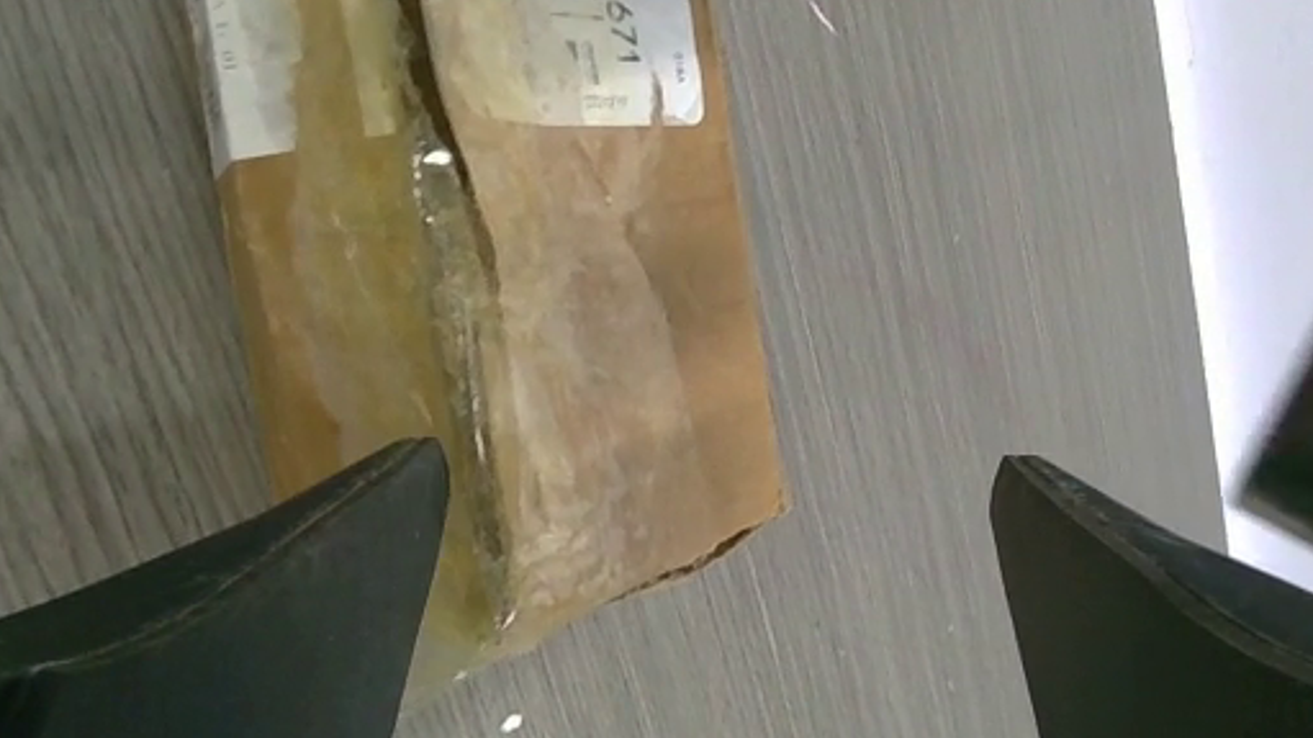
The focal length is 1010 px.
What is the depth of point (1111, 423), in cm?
50.9
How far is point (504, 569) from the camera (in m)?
0.150
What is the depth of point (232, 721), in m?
0.086
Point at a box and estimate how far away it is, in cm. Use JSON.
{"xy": [461, 63], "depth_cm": 15.0}
